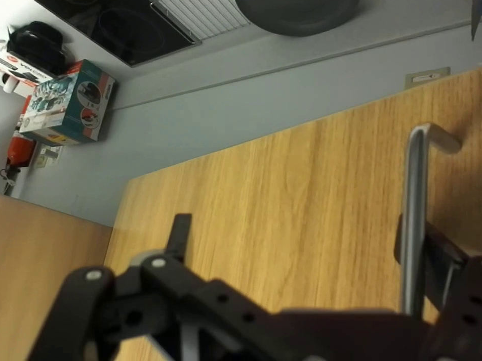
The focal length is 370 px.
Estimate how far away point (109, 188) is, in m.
1.198
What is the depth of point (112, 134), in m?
1.277
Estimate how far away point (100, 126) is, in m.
1.256
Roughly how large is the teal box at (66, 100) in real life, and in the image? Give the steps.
Actual size ≈ 31.4 cm
Edges: (53, 145), (79, 61)
Apparent size = √((79 - 53)² + (145 - 61)²) = 88 px
